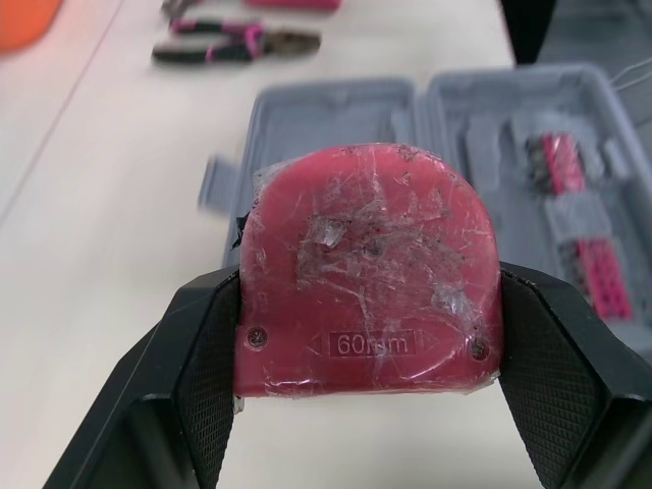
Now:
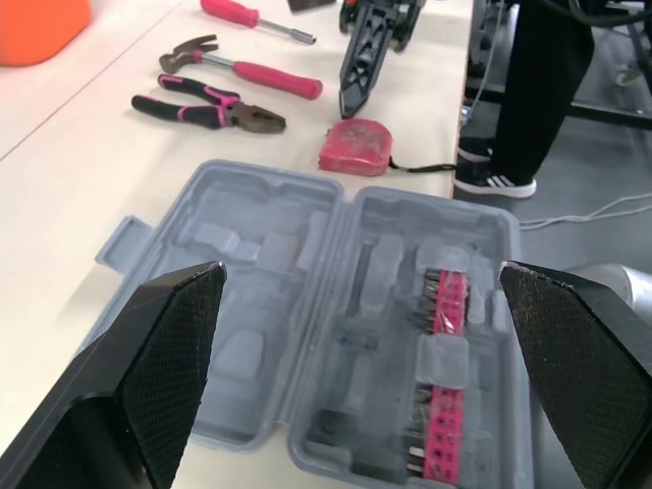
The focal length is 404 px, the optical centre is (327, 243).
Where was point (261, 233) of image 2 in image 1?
hidden
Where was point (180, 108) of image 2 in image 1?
[207, 49]
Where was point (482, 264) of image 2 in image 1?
[578, 122]
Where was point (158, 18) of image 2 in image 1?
out of view
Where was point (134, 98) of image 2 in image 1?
[154, 51]
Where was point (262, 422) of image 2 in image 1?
hidden
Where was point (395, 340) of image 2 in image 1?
[519, 212]
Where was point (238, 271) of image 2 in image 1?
hidden
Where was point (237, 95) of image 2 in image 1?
[261, 21]
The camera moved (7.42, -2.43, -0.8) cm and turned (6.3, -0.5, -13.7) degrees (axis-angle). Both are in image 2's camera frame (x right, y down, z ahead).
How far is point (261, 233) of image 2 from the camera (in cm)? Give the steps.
Same point in image 1: hidden, so can't triangulate
Estimated depth ~ 29.8 cm
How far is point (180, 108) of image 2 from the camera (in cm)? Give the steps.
Same point in image 1: (207, 49)
Lens distortion: small
Without the rotation = (207, 49) rotated by (-6.3, 0.5, 13.7) degrees = (258, 80)
Shift in x = 258 - 180 = 78 px
Pixels from centre = 258 - 327 = -69 px
Depth = (focal length * move right - pixels from centre * move ahead) / shift = (404 * 7.42 - (-69) * (-0.8)) / 78 = (2997.68 - 55.2) / 78 = 2942.48 / 78 = 37.7 cm
